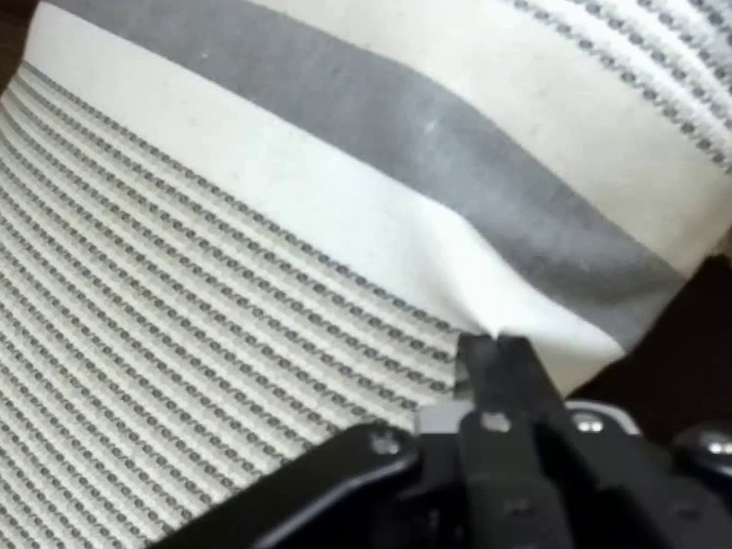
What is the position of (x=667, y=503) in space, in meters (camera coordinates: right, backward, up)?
(0.038, -0.099, -0.029)

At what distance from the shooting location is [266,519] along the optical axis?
0.330 feet

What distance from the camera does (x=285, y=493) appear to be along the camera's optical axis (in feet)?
0.351

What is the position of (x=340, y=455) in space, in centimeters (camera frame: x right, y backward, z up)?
(-0.4, -11.6, -2.7)

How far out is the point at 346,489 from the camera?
0.354ft

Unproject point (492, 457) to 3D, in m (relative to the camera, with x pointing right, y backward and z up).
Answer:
(0.018, -0.116, -0.027)

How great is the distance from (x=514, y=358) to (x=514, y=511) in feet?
0.201

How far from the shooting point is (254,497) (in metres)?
0.106

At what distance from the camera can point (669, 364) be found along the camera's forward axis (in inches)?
19.00

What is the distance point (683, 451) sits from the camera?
123mm

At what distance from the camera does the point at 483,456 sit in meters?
0.116

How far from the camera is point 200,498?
7.69 inches

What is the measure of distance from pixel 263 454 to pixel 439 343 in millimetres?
51

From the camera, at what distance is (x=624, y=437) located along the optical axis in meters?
0.126
